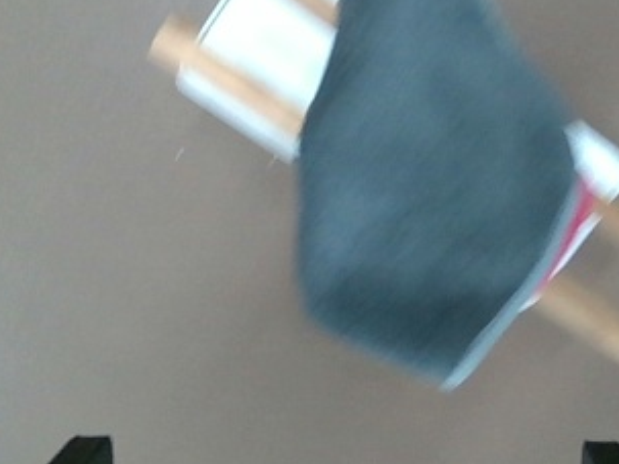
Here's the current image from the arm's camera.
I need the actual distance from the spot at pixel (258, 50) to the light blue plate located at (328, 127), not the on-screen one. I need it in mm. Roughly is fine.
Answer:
not found
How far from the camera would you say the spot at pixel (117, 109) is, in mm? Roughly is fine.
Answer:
432 mm
